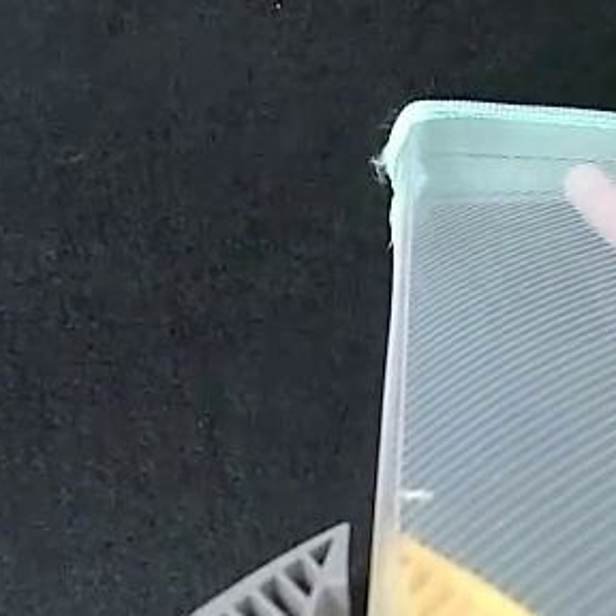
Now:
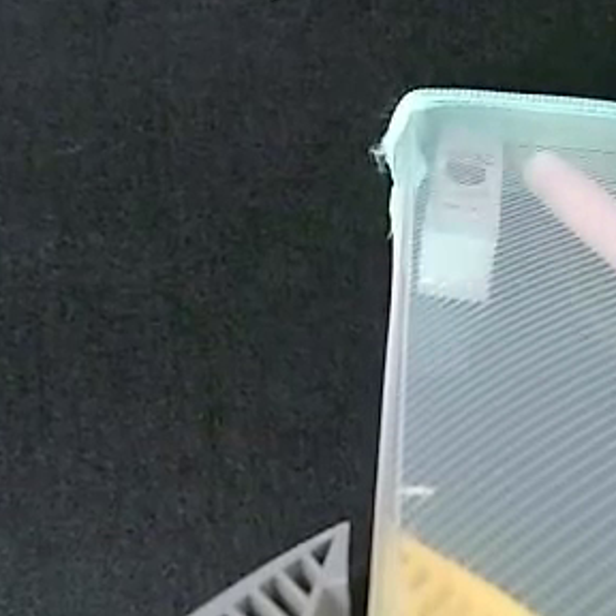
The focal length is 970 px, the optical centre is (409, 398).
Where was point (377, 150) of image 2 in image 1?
[377, 161]
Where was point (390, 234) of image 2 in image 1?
[390, 244]
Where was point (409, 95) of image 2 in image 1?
[410, 106]
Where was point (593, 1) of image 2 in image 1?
[592, 12]
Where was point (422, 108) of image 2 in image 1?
[423, 119]
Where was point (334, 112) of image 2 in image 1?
[334, 122]
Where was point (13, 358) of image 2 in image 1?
[15, 366]
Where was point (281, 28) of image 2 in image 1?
[281, 39]
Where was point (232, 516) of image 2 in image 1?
[231, 523]
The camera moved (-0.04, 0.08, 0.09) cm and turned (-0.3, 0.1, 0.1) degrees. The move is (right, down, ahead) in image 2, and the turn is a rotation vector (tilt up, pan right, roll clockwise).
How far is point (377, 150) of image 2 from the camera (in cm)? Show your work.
Same point in image 1: (377, 161)
Lens distortion: small
Without the rotation = (377, 161) rotated by (0.3, -0.1, -0.1) degrees = (375, 156)
Disparity in y = 156 - 150 = 6 px, too small to triangulate
Estimated depth ≈ 23.7 cm
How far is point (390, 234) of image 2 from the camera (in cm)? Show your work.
Same point in image 1: (390, 244)
Lens distortion: small
Without the rotation = (390, 244) rotated by (0.3, -0.1, -0.1) degrees = (388, 239)
Disparity in y = 239 - 234 = 5 px, too small to triangulate
Estimated depth ≈ 24.0 cm
